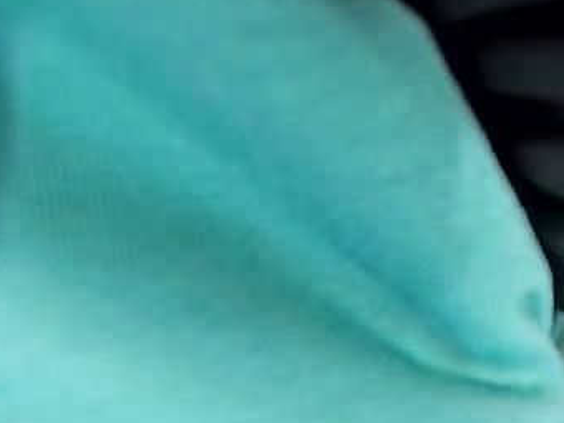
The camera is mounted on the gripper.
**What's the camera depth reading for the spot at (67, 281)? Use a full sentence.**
The distance between the lens and the spot at (67, 281) is 0.068 metres.

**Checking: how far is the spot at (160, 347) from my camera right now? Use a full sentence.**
The camera is separated from the spot at (160, 347) by 0.070 metres.

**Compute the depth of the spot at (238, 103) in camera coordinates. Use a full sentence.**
The photo places the spot at (238, 103) at a depth of 0.069 metres.

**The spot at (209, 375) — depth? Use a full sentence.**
The camera sees the spot at (209, 375) at a depth of 0.071 metres.

